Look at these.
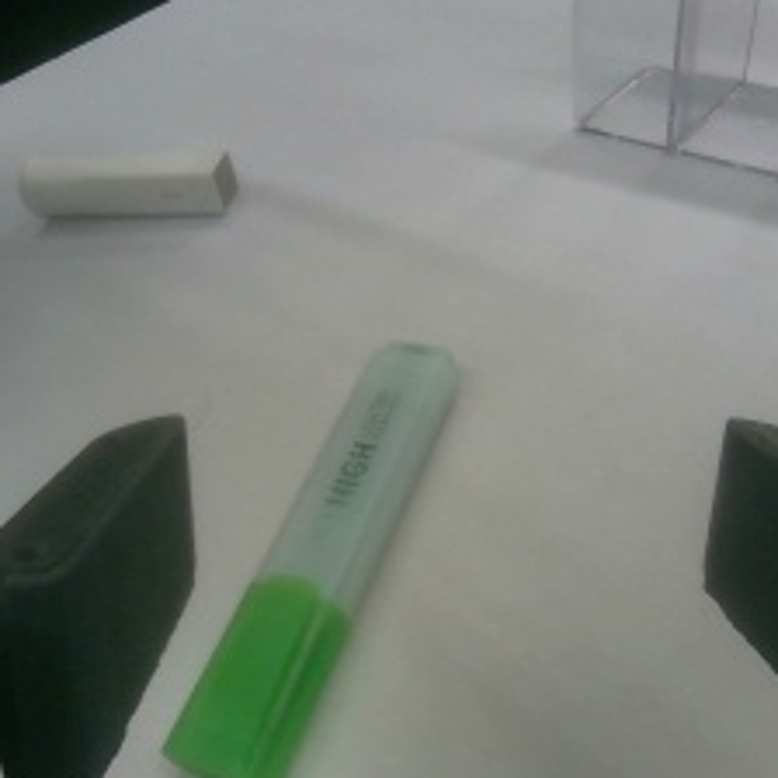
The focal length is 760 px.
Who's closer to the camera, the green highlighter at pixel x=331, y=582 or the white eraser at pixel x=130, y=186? the green highlighter
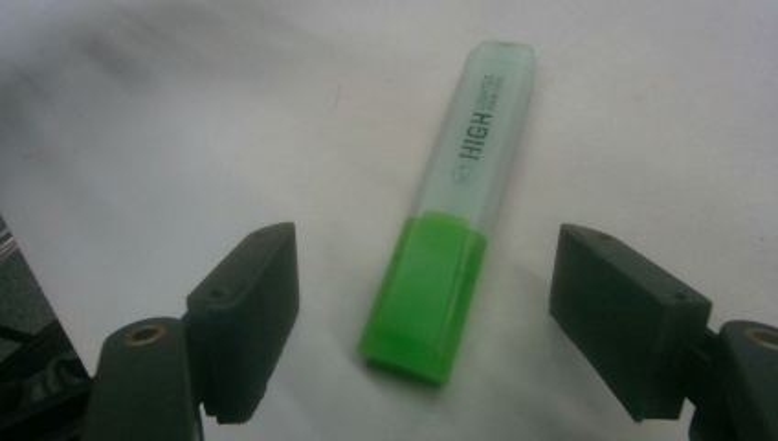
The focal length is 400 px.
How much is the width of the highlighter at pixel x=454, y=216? about 2.4 cm
